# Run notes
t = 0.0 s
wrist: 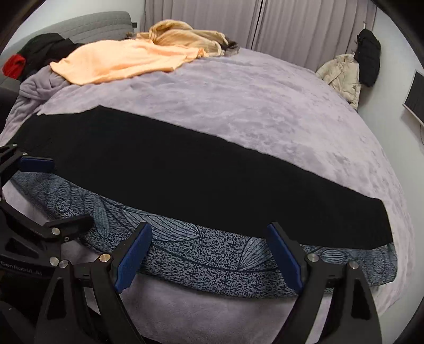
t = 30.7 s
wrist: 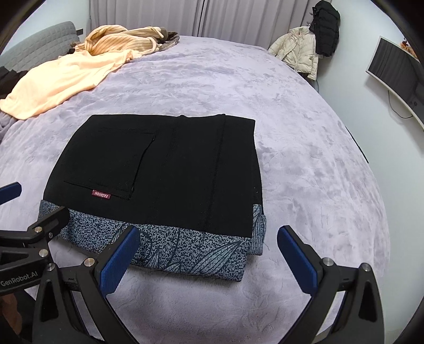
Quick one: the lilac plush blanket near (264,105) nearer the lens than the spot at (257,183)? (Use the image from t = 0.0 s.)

Nope.

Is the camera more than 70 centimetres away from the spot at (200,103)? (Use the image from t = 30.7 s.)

Nope.

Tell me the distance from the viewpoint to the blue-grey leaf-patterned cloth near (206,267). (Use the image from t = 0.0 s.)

That's 11 centimetres.

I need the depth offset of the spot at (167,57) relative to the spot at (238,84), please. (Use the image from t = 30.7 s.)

Roughly 12 centimetres.

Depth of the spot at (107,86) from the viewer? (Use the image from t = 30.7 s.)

Around 35 centimetres.

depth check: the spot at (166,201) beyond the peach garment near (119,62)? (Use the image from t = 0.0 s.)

Nope.

